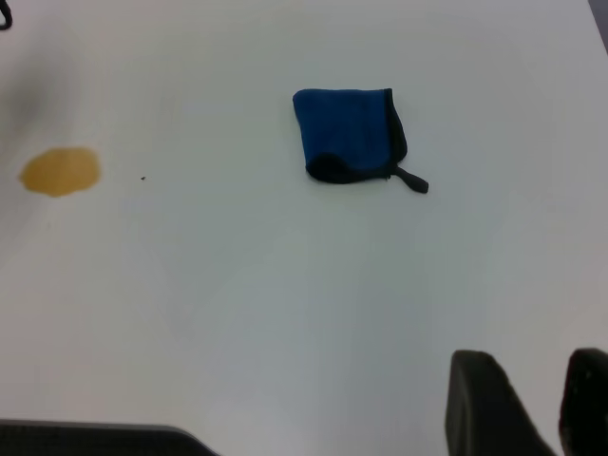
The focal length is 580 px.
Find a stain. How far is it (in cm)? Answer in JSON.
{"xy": [60, 171], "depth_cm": 59.7}
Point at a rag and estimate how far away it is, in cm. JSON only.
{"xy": [347, 127], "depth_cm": 60.9}
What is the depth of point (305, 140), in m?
0.60
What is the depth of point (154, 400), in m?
0.47
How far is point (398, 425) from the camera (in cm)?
46.5
